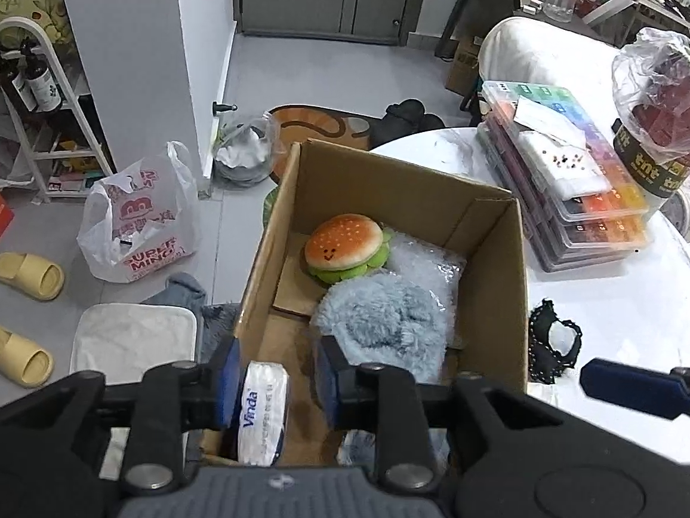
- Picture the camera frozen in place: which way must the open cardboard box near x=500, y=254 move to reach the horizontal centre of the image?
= left
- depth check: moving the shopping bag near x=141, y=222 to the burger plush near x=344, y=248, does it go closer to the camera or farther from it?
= closer
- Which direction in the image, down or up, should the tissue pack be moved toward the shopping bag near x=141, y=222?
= up
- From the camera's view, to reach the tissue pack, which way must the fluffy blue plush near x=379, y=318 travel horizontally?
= left
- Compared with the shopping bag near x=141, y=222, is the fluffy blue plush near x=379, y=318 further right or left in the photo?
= right
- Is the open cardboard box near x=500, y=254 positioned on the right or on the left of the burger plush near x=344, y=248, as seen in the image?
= right
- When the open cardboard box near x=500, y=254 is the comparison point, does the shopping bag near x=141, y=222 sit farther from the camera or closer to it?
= farther
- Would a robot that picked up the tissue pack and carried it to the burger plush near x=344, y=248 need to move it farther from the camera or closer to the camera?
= farther
